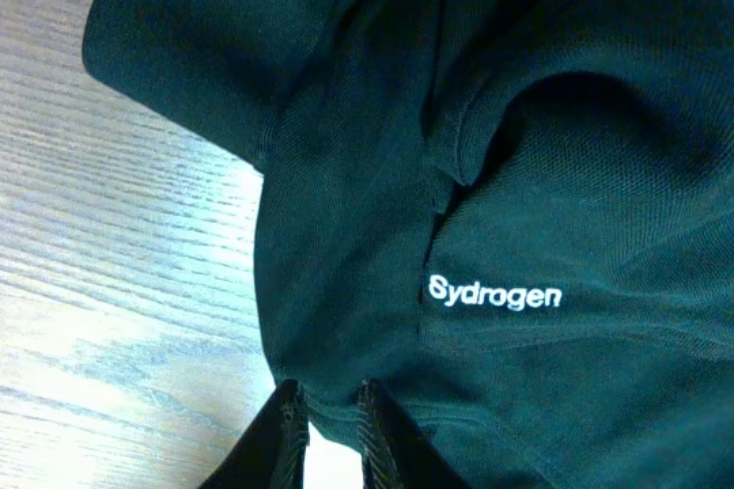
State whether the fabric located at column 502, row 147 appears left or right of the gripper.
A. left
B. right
B

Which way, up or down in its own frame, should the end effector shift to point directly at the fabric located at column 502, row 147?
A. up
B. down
A

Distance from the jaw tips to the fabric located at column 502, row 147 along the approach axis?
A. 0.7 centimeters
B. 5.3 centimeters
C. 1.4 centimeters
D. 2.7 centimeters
B

